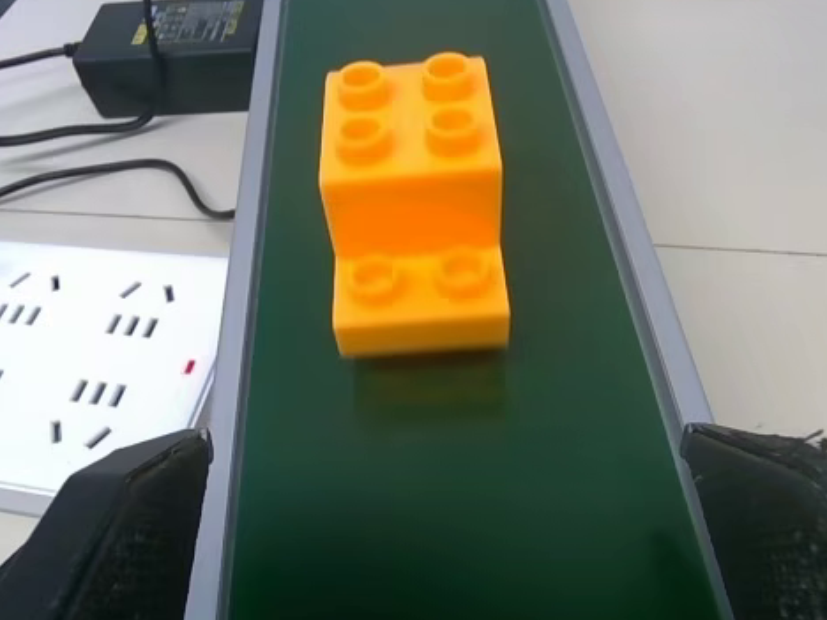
Give me a length estimate for the block. Give it in centimeters. Just the number.

5.9

I'd like to know the width of the block. Give it in centimeters. Just the number.

3.2

How far back from the lens is the conveyor (centimeters)? Just the number.

11.5

